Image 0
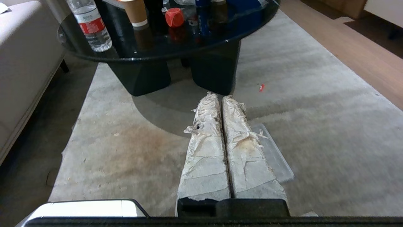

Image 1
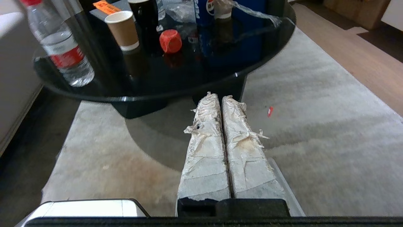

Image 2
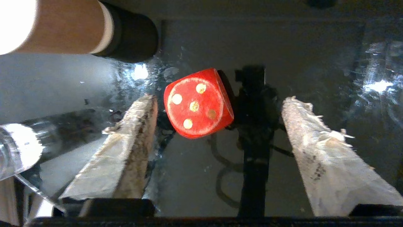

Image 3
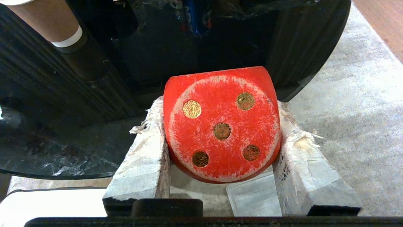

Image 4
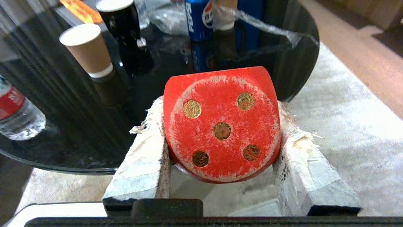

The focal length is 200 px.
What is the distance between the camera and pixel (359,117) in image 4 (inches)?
32.9 in or so.
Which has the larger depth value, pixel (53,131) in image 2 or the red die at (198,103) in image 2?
That's pixel (53,131) in image 2.
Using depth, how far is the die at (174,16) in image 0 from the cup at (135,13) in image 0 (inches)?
5.9 in
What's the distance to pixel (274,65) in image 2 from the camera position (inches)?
I'd estimate 8.1 in.
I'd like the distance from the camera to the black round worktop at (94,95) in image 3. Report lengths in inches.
It's roughly 12.5 in from the lens.
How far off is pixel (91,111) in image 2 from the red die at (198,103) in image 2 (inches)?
I get 6.6 in.
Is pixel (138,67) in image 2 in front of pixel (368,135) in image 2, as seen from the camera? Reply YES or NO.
NO
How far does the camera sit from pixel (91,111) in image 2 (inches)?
Looks like 10.3 in.
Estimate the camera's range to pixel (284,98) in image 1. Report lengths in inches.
The camera is 39.4 in from pixel (284,98) in image 1.
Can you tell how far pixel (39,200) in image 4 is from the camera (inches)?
Estimated at 29.2 in.
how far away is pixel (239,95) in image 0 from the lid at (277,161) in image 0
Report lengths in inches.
They're about 15.7 in apart.
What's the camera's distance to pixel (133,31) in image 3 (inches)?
About 14.7 in.
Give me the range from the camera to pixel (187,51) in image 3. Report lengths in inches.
Roughly 13.5 in from the viewpoint.
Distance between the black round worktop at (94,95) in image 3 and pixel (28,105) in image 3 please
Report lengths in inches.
The distance is about 4.2 in.
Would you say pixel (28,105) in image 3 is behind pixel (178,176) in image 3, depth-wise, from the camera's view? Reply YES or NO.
NO
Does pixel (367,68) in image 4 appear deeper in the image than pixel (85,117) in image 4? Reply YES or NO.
YES
